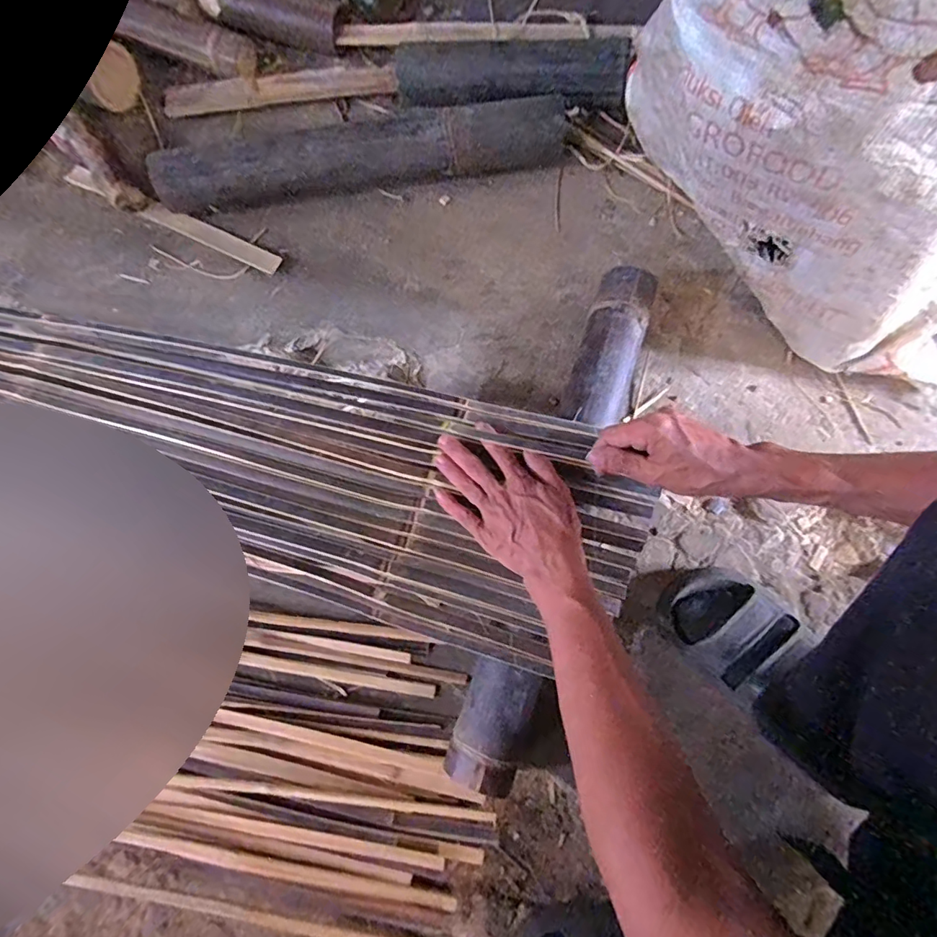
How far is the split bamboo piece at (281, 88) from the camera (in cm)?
72.2
